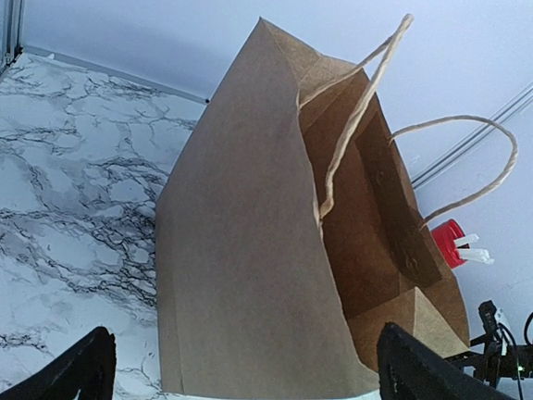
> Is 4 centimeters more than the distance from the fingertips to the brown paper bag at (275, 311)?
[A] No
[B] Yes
A
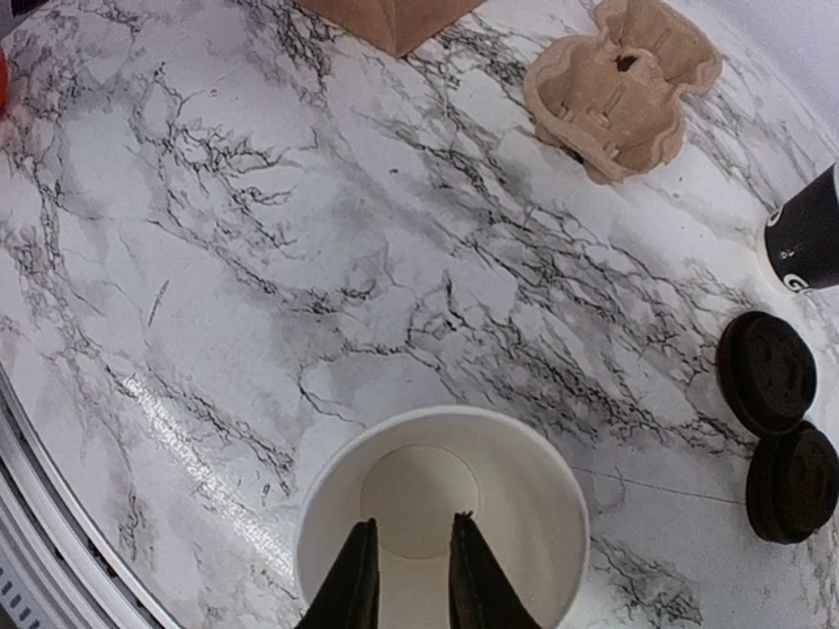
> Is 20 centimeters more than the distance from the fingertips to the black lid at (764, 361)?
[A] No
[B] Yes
A
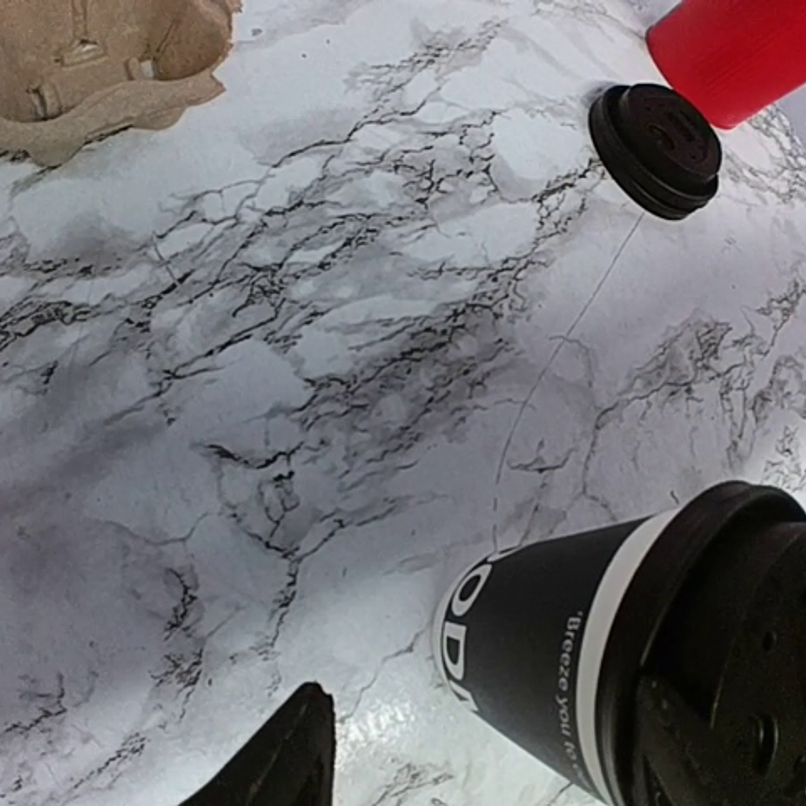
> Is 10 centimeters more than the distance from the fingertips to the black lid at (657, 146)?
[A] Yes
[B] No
B
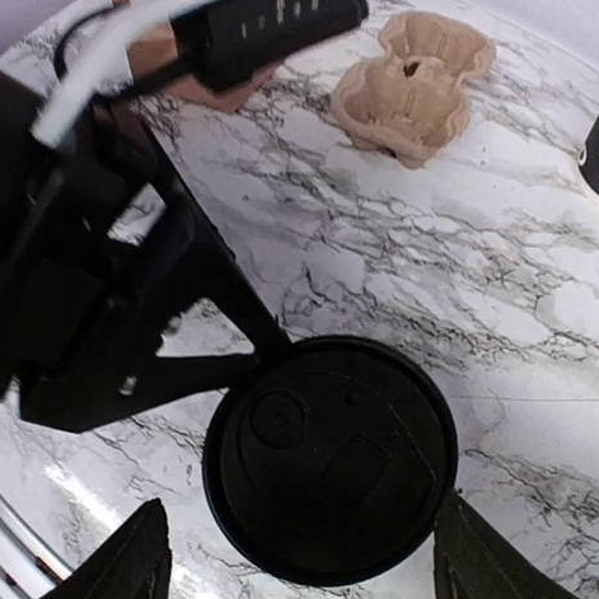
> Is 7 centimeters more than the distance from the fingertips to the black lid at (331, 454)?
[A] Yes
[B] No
A
